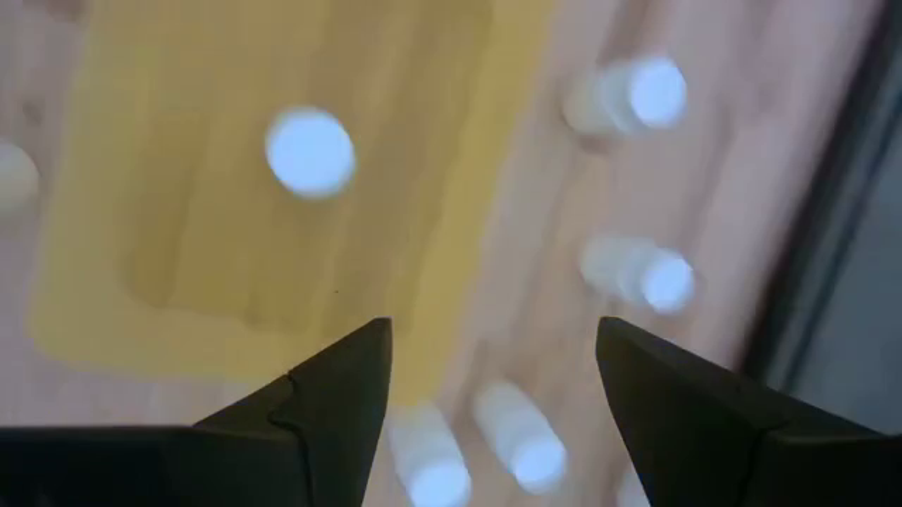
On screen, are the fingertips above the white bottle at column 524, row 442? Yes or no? Yes
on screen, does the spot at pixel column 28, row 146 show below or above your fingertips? Above
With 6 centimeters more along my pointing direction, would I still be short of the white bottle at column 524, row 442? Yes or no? Yes
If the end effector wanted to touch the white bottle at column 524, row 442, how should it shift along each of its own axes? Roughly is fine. 3 centimeters right, 14 centimeters down and 12 centimeters forward
